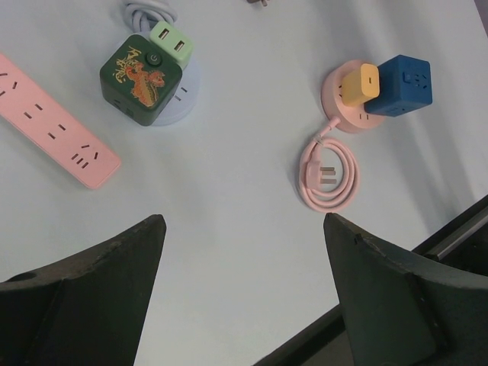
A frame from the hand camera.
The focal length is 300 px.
In normalised coordinates running from -1 at the left edge to +1 at the right edge, is the dark green cube socket at (139, 78)'s horizontal coordinate positive or negative?
negative
If a robot that mixes up left and right were told to grab the one on the left in this view, which of the pink power strip at (34, 113) or the yellow plug at (360, 89) would it grab?
the yellow plug
If a spotlight sweeping sideways lit the blue cube at (406, 85) first and then the dark green cube socket at (139, 78), which way was it moving, left or right?
left
To slide the pink power strip at (34, 113) toward the yellow plug at (360, 89), which way should I push it, right or left, from the camera's view?
right
Suppose this photo were printed on window glass so it reads correctly from indoors. Seen from indoors, is the light green plug at (166, 37) to the right or left of the blue cube at (406, 85)?
left
